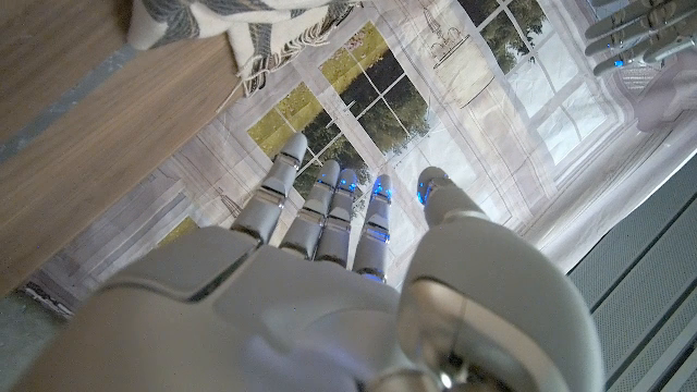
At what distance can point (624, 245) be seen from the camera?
1.27 metres

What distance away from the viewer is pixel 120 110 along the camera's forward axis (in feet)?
0.90

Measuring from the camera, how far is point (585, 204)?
0.66 meters

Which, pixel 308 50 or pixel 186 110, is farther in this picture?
pixel 308 50

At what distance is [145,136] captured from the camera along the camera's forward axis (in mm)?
353

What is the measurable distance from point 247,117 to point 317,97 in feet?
0.49

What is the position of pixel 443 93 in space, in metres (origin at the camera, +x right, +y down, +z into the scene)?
(0.209, -0.238, 0.560)

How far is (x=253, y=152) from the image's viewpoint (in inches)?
19.79

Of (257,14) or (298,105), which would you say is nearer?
(257,14)

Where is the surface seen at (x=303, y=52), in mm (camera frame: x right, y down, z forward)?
(-104, -292, 505)

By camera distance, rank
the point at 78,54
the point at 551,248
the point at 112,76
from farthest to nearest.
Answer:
the point at 551,248 → the point at 112,76 → the point at 78,54

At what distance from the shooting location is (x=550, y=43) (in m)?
0.59

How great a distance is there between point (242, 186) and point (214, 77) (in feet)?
0.67

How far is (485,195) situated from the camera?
1.987ft

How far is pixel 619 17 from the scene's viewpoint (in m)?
0.28

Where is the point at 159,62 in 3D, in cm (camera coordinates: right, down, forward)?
(-20.8, -14.1, 26.0)

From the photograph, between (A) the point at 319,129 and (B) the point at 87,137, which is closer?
(B) the point at 87,137

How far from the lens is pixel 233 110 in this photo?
1.597 feet

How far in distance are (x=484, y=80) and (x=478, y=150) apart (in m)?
0.15

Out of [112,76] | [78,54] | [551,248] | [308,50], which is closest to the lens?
[78,54]

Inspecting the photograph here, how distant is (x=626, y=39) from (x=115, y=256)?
2.789ft

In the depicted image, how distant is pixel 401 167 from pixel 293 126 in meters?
0.25

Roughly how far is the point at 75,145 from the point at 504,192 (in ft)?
2.55
